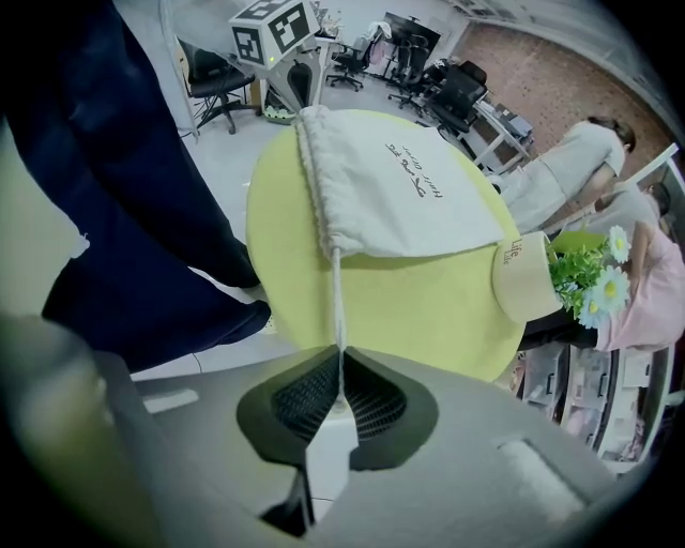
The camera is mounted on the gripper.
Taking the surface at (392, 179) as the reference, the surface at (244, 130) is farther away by 872mm.
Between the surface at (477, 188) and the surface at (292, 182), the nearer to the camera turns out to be the surface at (292, 182).
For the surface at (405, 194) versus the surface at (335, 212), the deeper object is the surface at (405, 194).
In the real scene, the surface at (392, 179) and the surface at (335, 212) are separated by 91mm, point to point.
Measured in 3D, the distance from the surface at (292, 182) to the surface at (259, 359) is 770mm.
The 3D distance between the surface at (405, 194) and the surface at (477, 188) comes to 219mm.
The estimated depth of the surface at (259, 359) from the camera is 631mm.
